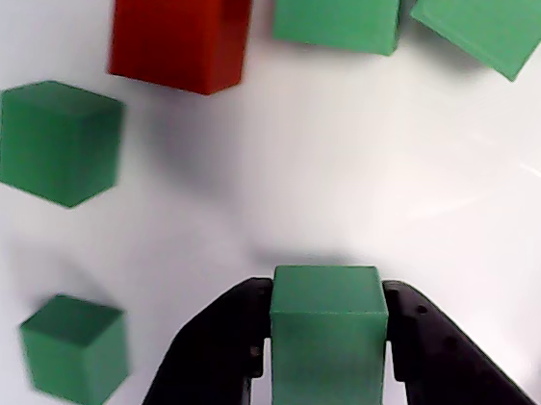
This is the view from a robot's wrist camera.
the point at (x=373, y=257) depth from viewpoint (centimetres) = 11.8
the point at (x=538, y=274) depth estimate (centimetres) = 10.9
more distant: the point at (x=18, y=238) or the point at (x=470, y=220) = point at (x=18, y=238)
estimated depth of the point at (x=537, y=394) (centimetres) = 11.8
depth at the point at (x=507, y=356) (centimetres) = 11.7
the point at (x=90, y=119) z distance from camera (centimetres) = 10.6
